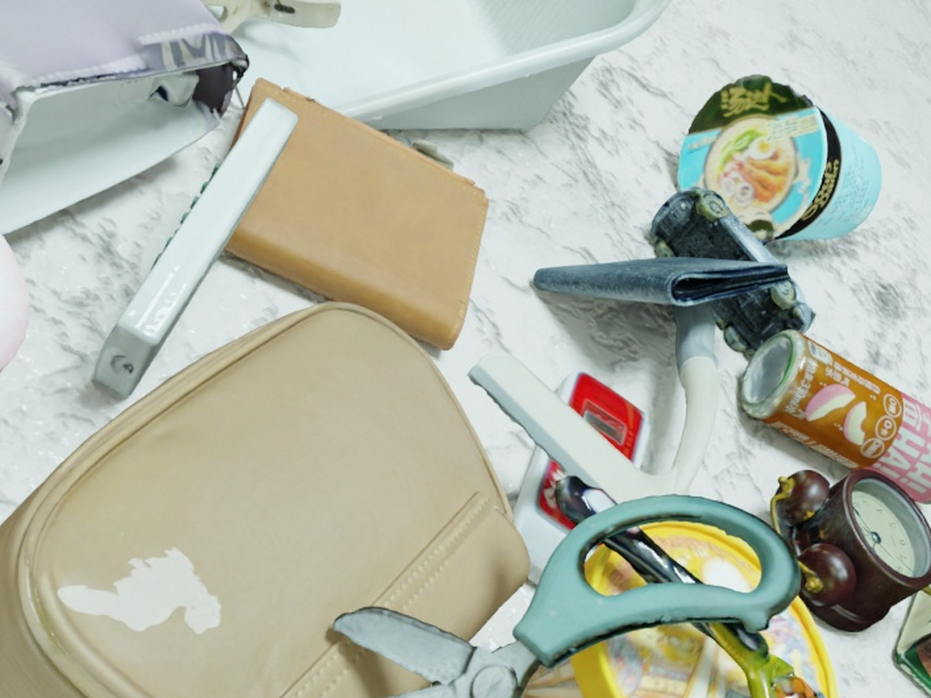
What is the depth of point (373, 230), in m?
0.584
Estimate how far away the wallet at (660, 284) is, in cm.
68.9
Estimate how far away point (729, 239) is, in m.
0.739
